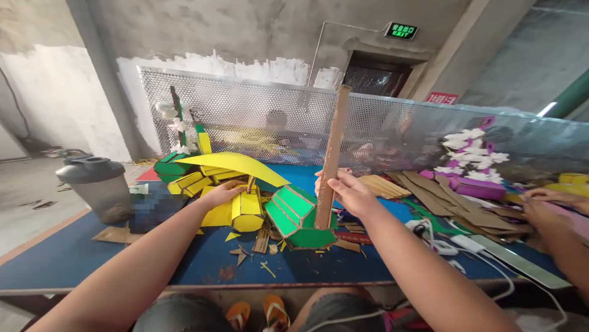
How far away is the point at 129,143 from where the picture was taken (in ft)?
6.577

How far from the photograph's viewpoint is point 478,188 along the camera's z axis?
817 millimetres

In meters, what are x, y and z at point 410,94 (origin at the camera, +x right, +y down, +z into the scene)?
(1.490, -1.247, 2.277)

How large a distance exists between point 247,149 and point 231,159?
0.601 ft

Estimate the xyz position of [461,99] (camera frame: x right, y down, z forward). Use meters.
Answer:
(2.070, -1.102, 2.266)

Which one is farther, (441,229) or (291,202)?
(441,229)

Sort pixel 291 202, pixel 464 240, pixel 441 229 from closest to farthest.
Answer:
pixel 291 202 < pixel 464 240 < pixel 441 229

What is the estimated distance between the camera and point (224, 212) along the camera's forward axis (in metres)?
0.417

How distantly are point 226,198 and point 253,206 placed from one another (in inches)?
3.37

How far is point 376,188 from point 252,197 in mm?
548

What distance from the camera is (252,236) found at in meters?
0.372

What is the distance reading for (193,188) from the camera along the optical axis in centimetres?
47.6

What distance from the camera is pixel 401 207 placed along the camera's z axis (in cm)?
64.4

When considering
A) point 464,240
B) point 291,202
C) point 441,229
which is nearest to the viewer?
point 291,202

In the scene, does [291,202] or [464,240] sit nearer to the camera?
[291,202]

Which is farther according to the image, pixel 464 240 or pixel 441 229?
pixel 441 229

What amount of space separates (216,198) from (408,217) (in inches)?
24.40

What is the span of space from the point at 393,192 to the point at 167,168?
0.898 metres

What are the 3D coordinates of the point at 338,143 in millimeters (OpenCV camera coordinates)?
(81, -57, 311)

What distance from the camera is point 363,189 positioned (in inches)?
11.71

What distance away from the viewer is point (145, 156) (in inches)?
89.60

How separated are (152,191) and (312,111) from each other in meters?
0.755

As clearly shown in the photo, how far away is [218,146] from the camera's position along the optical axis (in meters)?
0.691
